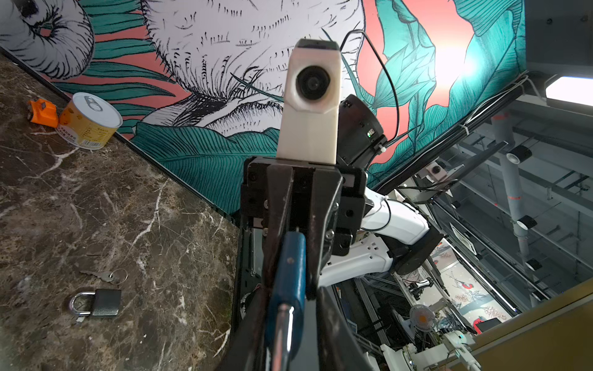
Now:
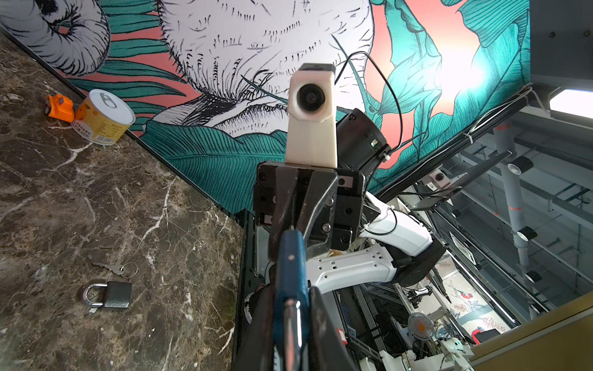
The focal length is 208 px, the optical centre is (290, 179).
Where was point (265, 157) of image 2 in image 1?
[259, 155]
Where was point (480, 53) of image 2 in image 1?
[474, 42]
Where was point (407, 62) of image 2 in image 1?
[400, 54]
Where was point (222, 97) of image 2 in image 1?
[212, 96]
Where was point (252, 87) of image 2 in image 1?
[242, 85]
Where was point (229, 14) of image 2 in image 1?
[216, 11]
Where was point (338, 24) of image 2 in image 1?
[328, 17]
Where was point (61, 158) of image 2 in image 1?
[45, 165]
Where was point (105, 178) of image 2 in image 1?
[92, 183]
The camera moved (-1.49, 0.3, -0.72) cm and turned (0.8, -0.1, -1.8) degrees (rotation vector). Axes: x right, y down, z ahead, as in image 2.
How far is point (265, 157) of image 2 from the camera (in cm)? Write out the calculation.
Match in image 1: (259, 155)
Lens distortion: small
Without the rotation = (259, 155) rotated by (-0.8, 0.1, 1.8) degrees = (260, 157)
Disparity in x = 260 - 265 = -5 px, too small to triangulate
Depth ~ 62.8 cm
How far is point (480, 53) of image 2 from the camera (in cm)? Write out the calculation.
Match in image 1: (474, 42)
Lens distortion: small, but non-square pixels can throw off triangulation
Depth ~ 56.8 cm
